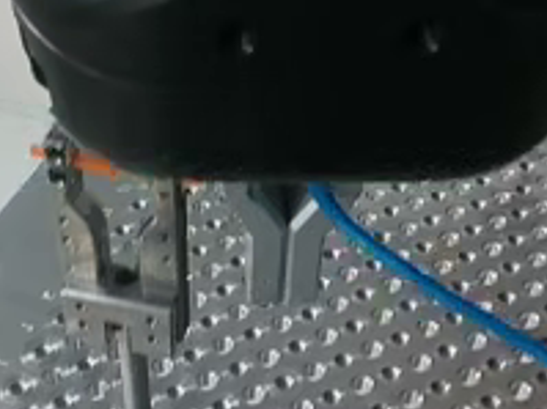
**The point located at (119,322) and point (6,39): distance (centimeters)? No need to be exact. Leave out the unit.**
137

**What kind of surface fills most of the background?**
A shiny metal surface with rows of holes

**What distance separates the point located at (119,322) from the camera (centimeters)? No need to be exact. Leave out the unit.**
21

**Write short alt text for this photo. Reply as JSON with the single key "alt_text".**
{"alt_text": "Close view of grey gripper jaws, a metal bracket and a blue cable above a metal surface full of holes."}

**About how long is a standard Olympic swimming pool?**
50 metres

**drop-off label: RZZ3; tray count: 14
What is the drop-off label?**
The drop-off label is RZZ3.

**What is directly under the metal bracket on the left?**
A thin metal post

